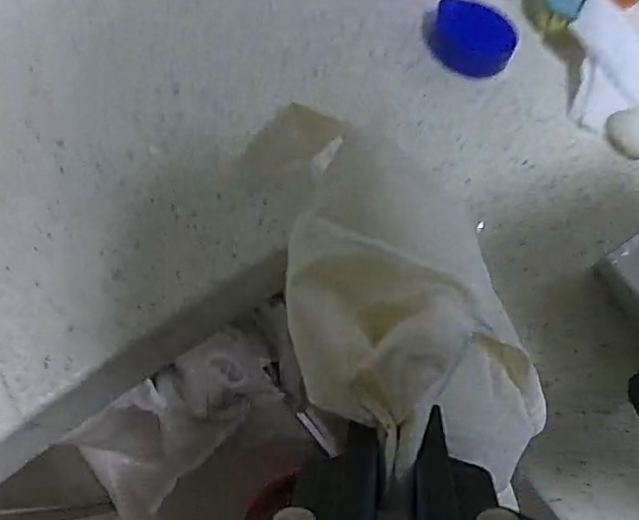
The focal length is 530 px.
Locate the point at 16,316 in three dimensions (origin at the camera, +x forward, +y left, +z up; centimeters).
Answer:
(18.0, 11.8, -2.0)

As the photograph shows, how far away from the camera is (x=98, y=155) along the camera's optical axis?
21.0 centimetres

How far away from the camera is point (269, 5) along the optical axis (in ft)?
0.83

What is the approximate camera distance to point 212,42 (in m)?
0.24

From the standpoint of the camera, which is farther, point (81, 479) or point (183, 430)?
point (183, 430)

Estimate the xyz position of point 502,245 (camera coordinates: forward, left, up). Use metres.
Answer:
(0.208, -0.074, 0.006)

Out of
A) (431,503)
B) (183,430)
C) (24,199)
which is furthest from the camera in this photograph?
(183,430)

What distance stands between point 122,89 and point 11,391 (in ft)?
0.46

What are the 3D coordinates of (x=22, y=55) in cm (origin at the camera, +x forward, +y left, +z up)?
(23.0, 15.8, 10.5)

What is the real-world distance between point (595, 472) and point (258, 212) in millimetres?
166

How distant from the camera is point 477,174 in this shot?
22.1cm

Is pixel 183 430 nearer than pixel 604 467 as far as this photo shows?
No

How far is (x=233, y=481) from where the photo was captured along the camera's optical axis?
0.86 metres

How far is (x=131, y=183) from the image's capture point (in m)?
0.21

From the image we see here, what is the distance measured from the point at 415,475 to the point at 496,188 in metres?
0.16

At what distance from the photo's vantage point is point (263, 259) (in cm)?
19.8

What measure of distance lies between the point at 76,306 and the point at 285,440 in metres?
0.77

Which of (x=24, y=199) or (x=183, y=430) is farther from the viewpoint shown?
(x=183, y=430)

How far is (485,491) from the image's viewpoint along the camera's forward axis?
83mm

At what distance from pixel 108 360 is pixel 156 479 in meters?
0.64

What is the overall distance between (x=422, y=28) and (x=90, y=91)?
16.9 cm

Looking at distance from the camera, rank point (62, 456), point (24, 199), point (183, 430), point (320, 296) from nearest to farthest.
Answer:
point (320, 296), point (24, 199), point (62, 456), point (183, 430)

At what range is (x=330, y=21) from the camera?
251mm
